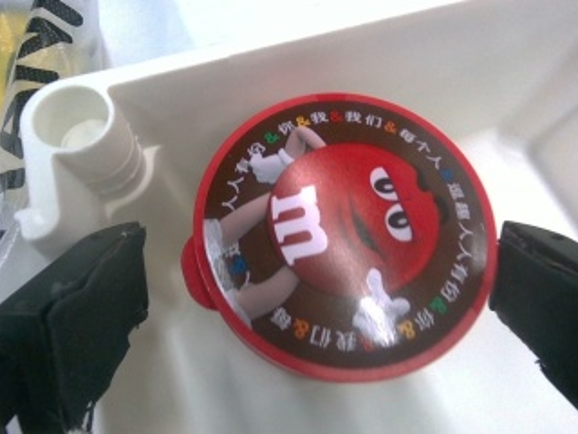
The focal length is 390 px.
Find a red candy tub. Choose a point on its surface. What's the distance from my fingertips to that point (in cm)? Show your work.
Where the fingertips would meet: pixel (315, 239), depth ≈ 11.2 cm
Red candy tub: pixel (345, 235), depth ≈ 7.8 cm
Ahead = object depth - fingertip depth = 7.8 - 11.2 = -3.4 cm
Right of the fingertips ≈ 0.3 cm
Down from the fingertips ≈ -0.3 cm
Total distance = √(ahead² + right² + down²) = √((-3.4)² + 0.3² + (-0.3)²) = 3.4 cm
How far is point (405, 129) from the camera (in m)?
0.090
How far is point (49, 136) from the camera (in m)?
0.082
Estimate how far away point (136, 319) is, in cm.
8.1
